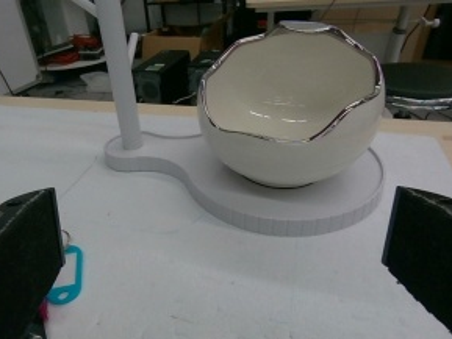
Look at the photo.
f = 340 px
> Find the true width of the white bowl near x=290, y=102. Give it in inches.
It measures about 5.0 in.
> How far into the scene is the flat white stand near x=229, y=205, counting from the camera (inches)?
10.0 in, roughly.
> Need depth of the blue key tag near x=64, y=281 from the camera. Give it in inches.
Roughly 8.7 in.
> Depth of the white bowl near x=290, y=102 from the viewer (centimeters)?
Close to 29.7 cm.
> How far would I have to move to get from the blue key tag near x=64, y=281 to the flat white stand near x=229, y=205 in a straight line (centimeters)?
Looks like 12.5 cm.
